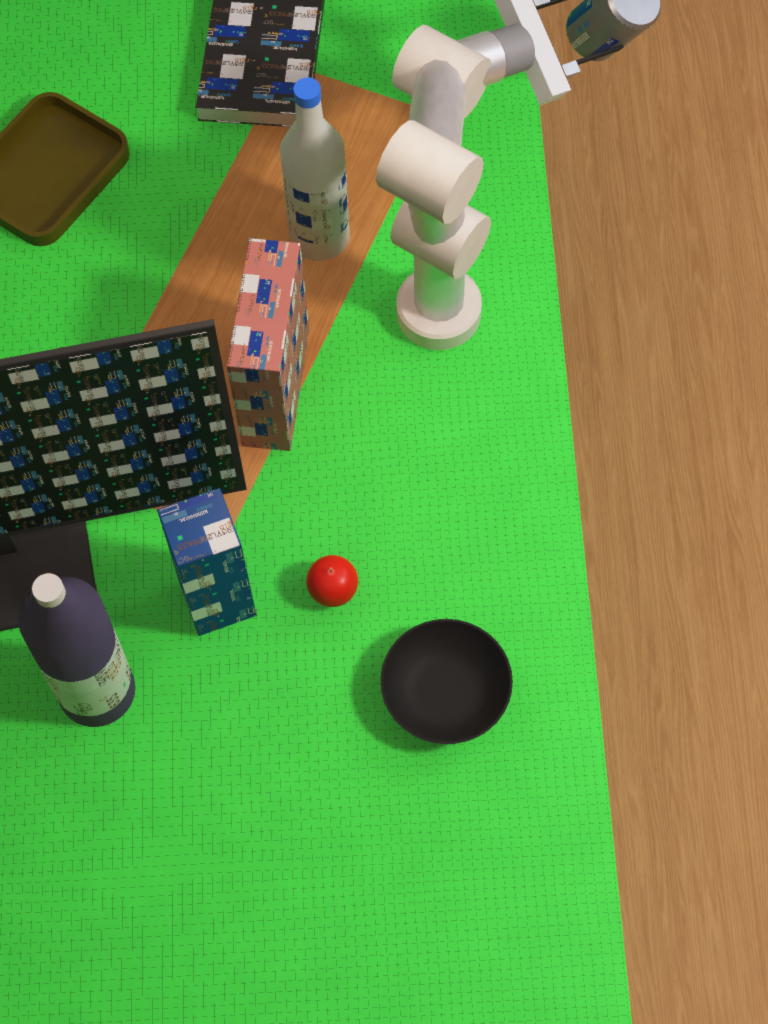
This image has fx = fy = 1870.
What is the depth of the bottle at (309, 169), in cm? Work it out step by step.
True size: about 7.4 cm
Opposite edges: (282, 171), (345, 167)
Size in the image = sqrt((345 - 282)^2 + (171 - 167)^2) = 63 px
Distance = focal length * true size / size in the image = 1870 * 7.4 / 63 = 219.7 cm
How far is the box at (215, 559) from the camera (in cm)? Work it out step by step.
True size: about 7.4 cm
Opposite edges: (176, 573), (242, 550)
Size in the image = sqrt((242 - 176)^2 + (573 - 550)^2) = 70 px
Distance = focal length * true size / size in the image = 1870 * 7.4 / 70 = 197.7 cm
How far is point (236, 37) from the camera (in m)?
2.46
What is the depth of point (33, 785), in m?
2.08
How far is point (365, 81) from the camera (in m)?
2.46
